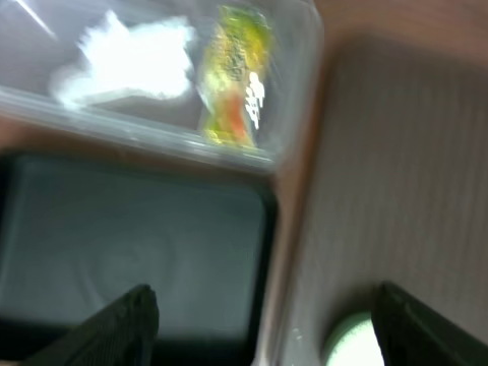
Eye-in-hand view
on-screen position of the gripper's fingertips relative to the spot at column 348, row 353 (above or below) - Above.
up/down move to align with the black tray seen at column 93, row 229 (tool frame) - 11.2 cm down.
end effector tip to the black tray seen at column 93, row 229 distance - 28.5 cm.
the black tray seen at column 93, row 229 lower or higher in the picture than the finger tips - Higher.
